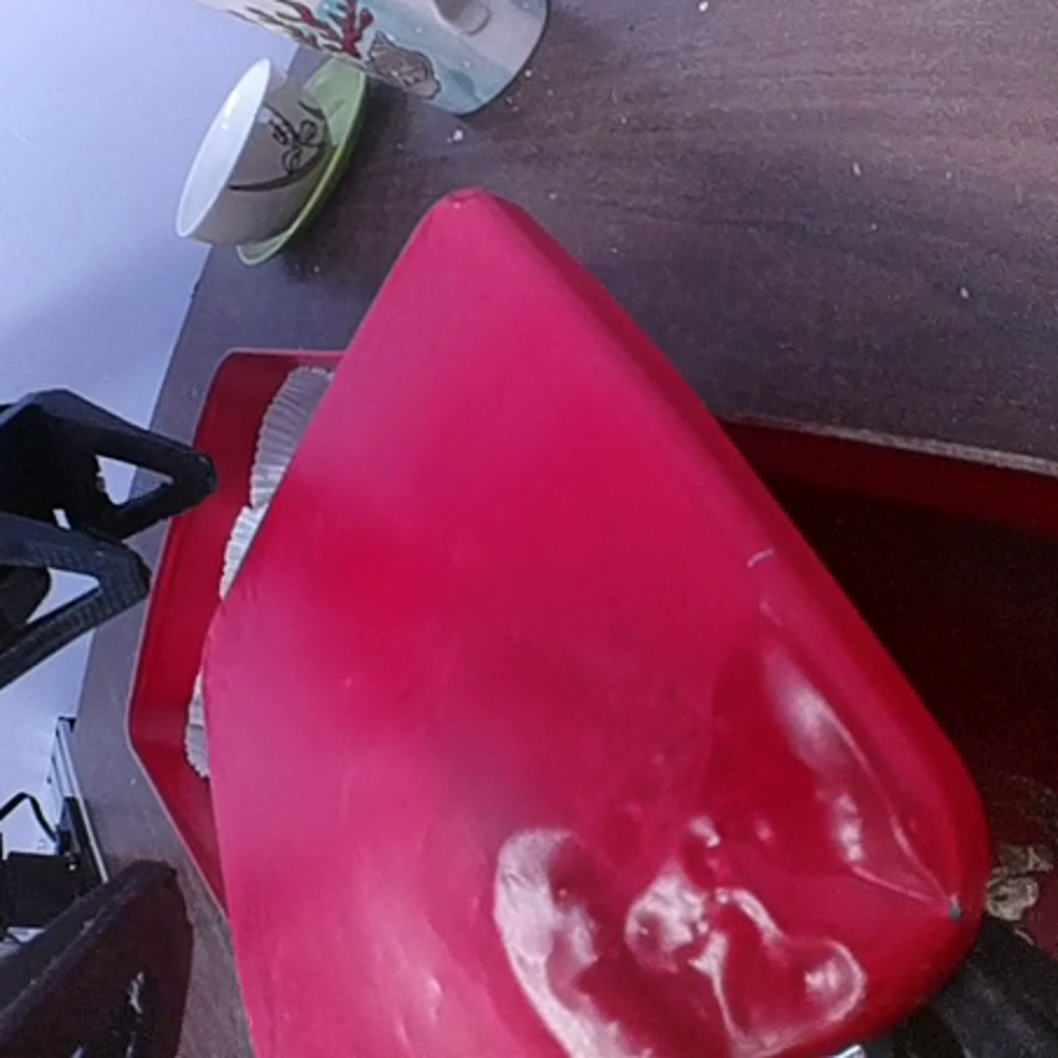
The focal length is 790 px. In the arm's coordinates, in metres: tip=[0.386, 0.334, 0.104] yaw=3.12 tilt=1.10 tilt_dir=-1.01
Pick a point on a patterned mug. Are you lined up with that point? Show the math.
Patterned mug: pixel (430, 17)
Where the gripper would land if lowered vertically: (539, 914)
Offset right in the picture ≈ -0.070 m
Offset up in the picture ≈ 0.302 m
Picture right, in the arm's axes = (cos(yaw), sin(yaw)) = (cos(3.12), sin(3.12)) = (-1.000, 0.022)
Picture up, in the arm's axes = (-sin(yaw), cos(yaw)) = (-0.022, -1.000)
Move = offset right · picture right + offset up · picture up = -0.070 · (-1.000, 0.022) + 0.302 · (-0.022, -1.000) = (0.063, -0.304) m
Goal = tip + move = (0.386, 0.334) + (0.063, -0.304) = (0.449, 0.030) m
Length of the move = √(0.063² + (-0.304)²) = 0.310 m
Lined up (within 0.02 m)? 0.310 ≥ 0.02, so no
